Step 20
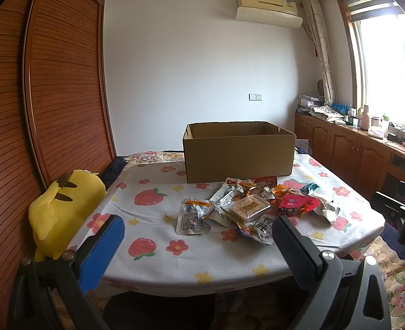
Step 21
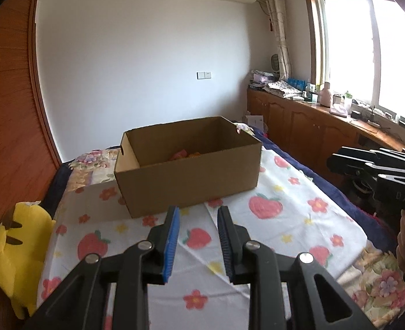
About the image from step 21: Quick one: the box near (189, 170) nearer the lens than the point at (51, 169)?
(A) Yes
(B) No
A
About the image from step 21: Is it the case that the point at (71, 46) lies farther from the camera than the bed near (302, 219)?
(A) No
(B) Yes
B
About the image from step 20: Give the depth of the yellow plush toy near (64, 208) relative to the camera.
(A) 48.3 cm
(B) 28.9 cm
A
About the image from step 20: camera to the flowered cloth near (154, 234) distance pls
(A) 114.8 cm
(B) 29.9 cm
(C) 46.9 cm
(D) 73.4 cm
B
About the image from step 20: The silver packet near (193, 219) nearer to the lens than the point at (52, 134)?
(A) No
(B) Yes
B
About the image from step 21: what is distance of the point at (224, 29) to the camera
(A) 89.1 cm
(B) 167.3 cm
B
